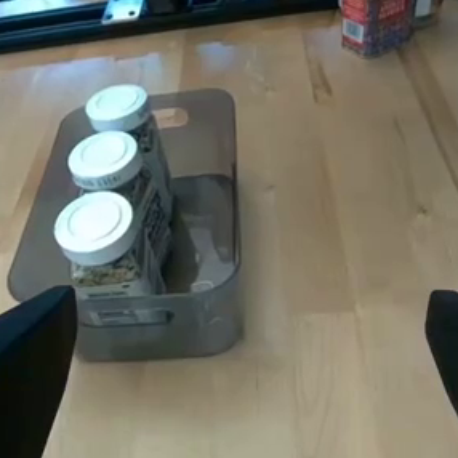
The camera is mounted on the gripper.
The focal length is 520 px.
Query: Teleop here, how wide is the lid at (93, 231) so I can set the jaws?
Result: Measured across, the lid at (93, 231) comes to 0.042 meters.
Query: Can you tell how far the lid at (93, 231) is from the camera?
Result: The lid at (93, 231) sits 0.279 meters from the camera.
